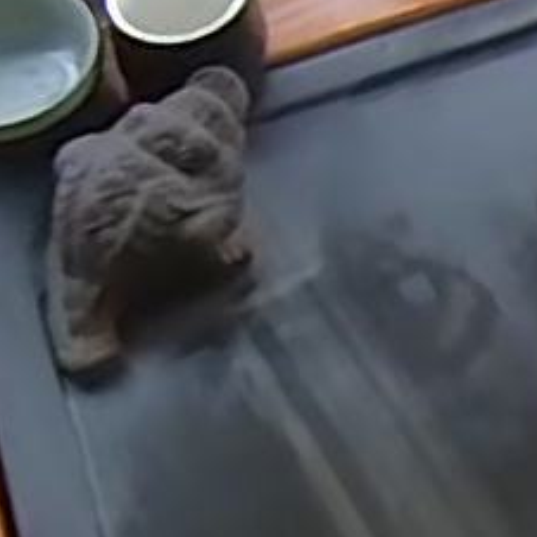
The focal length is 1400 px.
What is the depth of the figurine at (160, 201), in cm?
44.1
